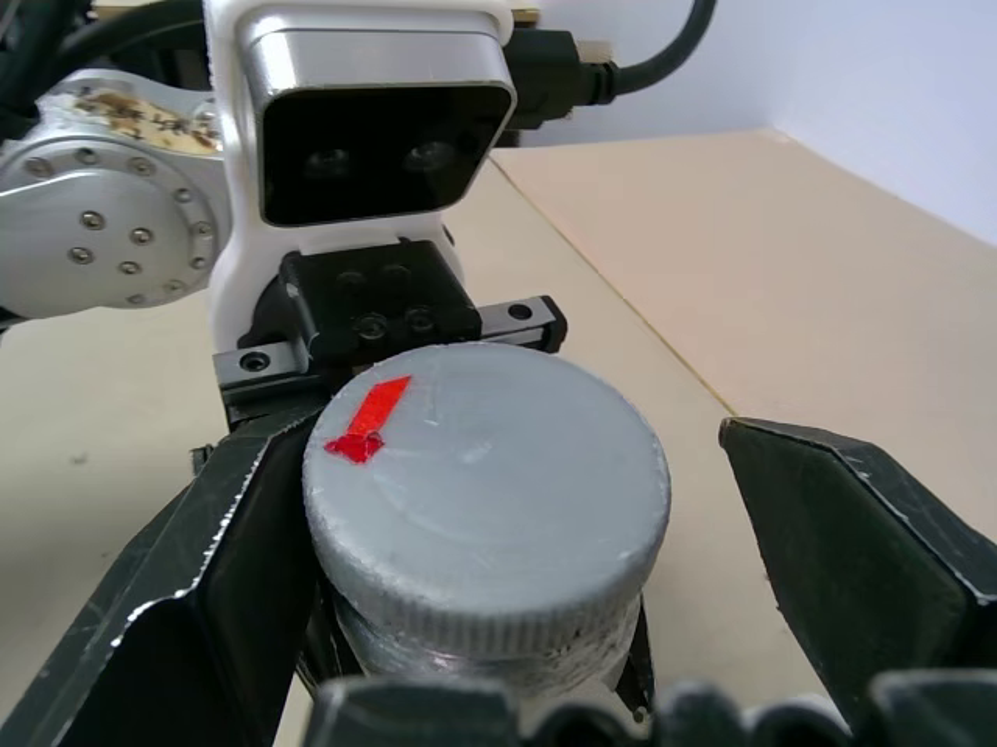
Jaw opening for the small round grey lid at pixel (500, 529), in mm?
45
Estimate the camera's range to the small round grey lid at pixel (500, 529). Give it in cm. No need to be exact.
7
